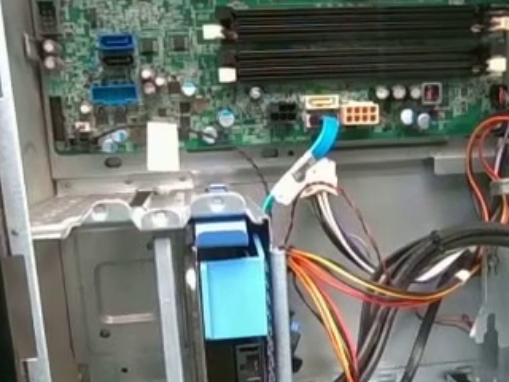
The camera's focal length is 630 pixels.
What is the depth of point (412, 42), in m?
0.333
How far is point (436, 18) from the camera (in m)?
0.331
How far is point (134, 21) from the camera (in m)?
0.315
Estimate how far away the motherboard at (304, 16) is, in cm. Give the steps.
True size ≈ 23.9 cm
Endpoints: (35, 16), (508, 16)
Apparent size = 508 - 35 = 473 px
Distance = focal length · true size / apparent size = 630 · 23.9 / 473 = 31.8 cm
